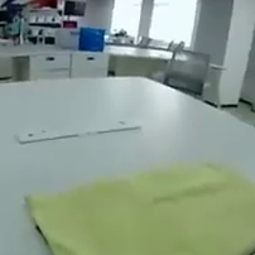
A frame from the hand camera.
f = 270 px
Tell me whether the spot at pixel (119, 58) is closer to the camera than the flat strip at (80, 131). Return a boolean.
False
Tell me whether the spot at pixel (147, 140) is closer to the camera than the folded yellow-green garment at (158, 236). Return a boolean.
False
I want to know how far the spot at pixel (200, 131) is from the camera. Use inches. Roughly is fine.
Around 28 inches.
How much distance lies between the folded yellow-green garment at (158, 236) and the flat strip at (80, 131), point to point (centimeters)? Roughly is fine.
My estimate is 34 centimeters.
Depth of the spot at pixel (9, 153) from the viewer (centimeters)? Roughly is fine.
The depth is 46 centimeters.
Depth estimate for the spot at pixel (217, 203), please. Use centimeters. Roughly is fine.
It's about 39 centimeters away.
